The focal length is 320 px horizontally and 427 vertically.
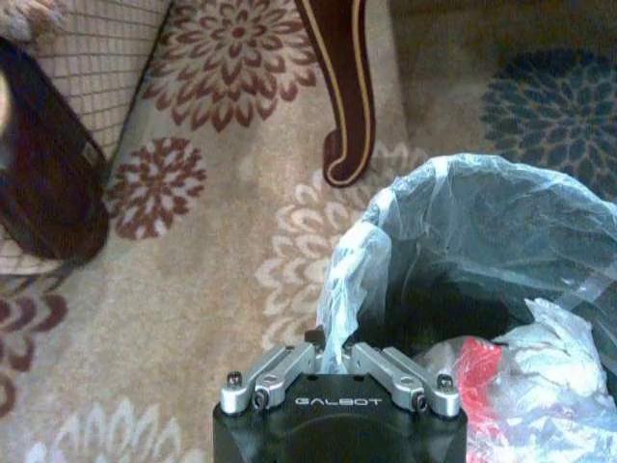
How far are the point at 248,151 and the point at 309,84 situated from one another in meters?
0.221

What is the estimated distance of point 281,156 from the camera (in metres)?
0.711

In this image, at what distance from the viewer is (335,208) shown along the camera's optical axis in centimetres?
63.1

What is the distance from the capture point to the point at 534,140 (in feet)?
2.129

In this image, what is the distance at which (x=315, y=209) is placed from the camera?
2.107ft

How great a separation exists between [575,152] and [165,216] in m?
0.852

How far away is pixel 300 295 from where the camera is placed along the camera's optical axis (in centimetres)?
56.6

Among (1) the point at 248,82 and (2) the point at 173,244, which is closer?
(2) the point at 173,244

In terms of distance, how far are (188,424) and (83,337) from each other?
0.257m

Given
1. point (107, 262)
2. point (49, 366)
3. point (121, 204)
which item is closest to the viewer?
point (49, 366)

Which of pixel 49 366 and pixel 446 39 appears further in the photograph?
pixel 446 39

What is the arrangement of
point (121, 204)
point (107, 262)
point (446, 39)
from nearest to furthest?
1. point (107, 262)
2. point (121, 204)
3. point (446, 39)

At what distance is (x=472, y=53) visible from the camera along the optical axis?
773 mm

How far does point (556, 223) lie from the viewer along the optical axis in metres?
0.235

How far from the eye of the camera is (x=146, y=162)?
0.773 m

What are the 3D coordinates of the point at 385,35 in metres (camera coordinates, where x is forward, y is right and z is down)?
(0.852, 0.200, -0.404)

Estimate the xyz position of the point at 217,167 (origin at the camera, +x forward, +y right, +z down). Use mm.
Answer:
(717, -215, -113)

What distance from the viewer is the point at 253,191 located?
2.215 feet

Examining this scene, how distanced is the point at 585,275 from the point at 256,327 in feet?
1.452

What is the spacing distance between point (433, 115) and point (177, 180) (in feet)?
1.936

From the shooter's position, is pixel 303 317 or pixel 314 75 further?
pixel 314 75

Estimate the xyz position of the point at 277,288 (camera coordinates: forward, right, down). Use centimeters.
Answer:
(57.3, -6.3, 7.6)

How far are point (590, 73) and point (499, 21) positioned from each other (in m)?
0.232
